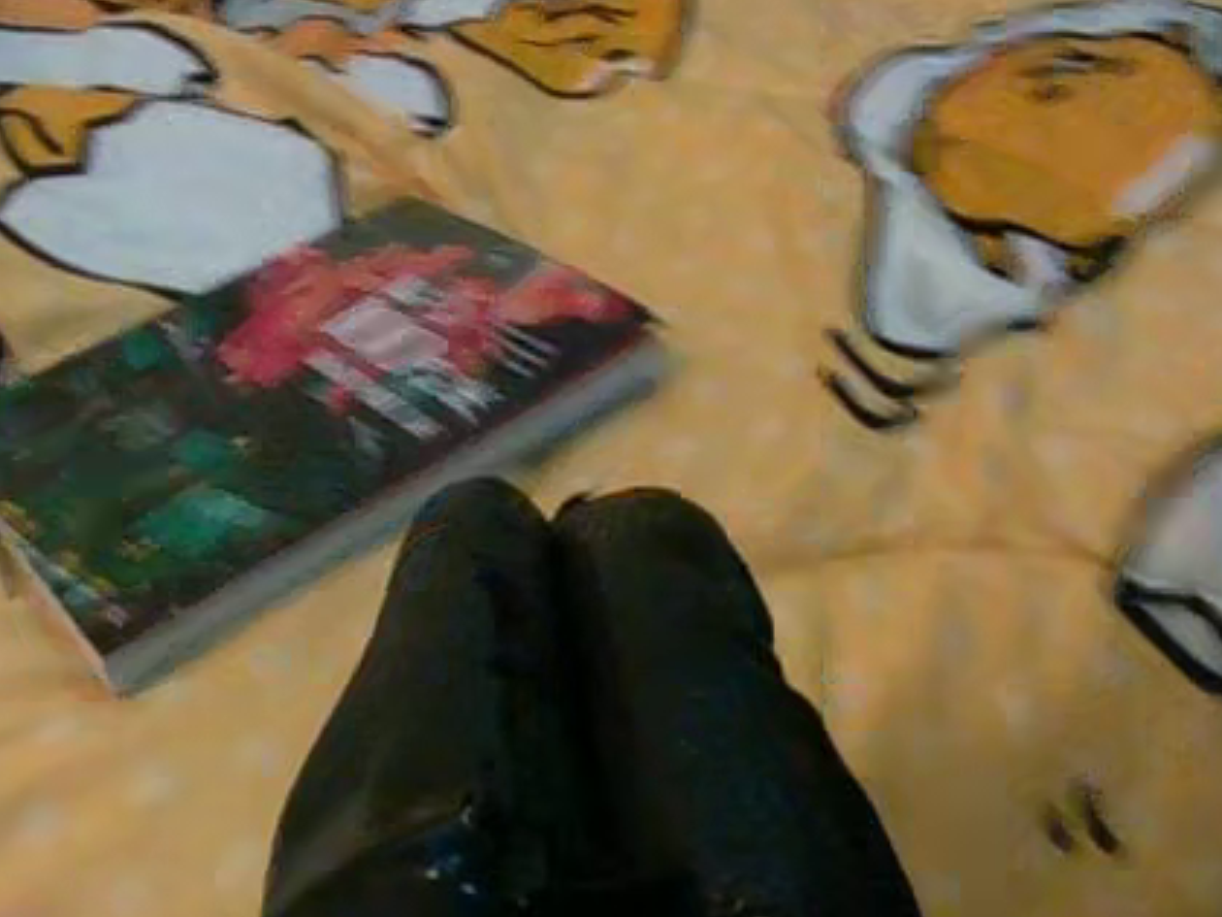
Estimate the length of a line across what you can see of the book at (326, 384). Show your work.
Real size ≈ 18.9 cm
Edge pixels: (28, 560), (545, 256)
Size in pixels = sqrt((545 - 28)^2 + (560 - 256)^2) = 600 px
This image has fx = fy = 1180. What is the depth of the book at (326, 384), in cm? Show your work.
Depth = focal length * real size / size in pixels = 1180 * 18.9 / 600 = 37.2 cm
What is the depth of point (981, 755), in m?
0.311
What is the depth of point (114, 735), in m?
0.292
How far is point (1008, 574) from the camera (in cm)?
32.0
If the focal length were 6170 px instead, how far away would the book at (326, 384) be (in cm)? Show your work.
Depth = focal length * real size / size in pixels = 6170 * 18.9 / 600 = 194.4 cm
